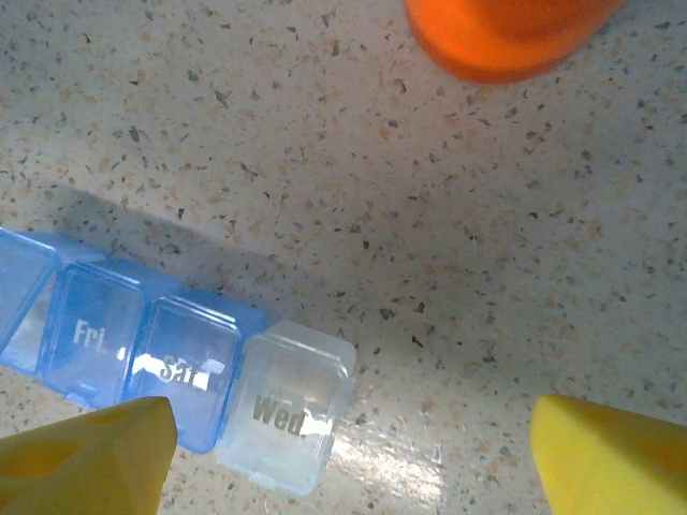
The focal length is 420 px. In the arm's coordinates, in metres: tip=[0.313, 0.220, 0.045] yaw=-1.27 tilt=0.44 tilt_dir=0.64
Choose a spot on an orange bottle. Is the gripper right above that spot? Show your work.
Orange bottle: at (505, 32)
Where the gripper would land: (368, 372)
Offset right in the picture ≈ 0.033 m
Offset up in the picture ≈ 0.082 m
Picture right, in the arm's axes = (cos(yaw), sin(yaw)) = (cos(-1.27), sin(-1.27)) = (0.296, -0.955)
Picture up, in the arm's axes = (-sin(yaw), cos(yaw)) = (0.955, 0.296)
Move = offset right × picture right + offset up × picture up = 0.033 × (0.296, -0.955) + 0.082 × (0.955, 0.296) = (0.088, -0.007) m
New position = tip + move = (0.313, 0.220) + (0.088, -0.007) = (0.401, 0.213) m
Length of the move = √(0.088² + (-0.007)²) = 0.088 m
Lined up (within 0.02 m)? 0.088 ≥ 0.02, so no
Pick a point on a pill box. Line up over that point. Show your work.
Pill box: at (160, 354)
Where the gripper would land: (368, 372)
Offset right in the picture ≈ -0.054 m
Offset up in the picture ≈ 0.008 m
Picture right, in the arm's axes = (cos(yaw), sin(yaw)) = (cos(-1.27), sin(-1.27)) = (0.296, -0.955)
Picture up, in the arm's axes = (-sin(yaw), cos(yaw)) = (0.955, 0.296)
Move = offset right × picture right + offset up × picture up = -0.054 × (0.296, -0.955) + 0.008 × (0.955, 0.296) = (-0.008, 0.054) m
New position = tip + move = (0.313, 0.220) + (-0.008, 0.054) = (0.305, 0.274) m
Length of the move = √((-0.008)² + 0.054²) = 0.055 m
Already lined up (within 0.02 m)? 0.055 ≥ 0.02, so no
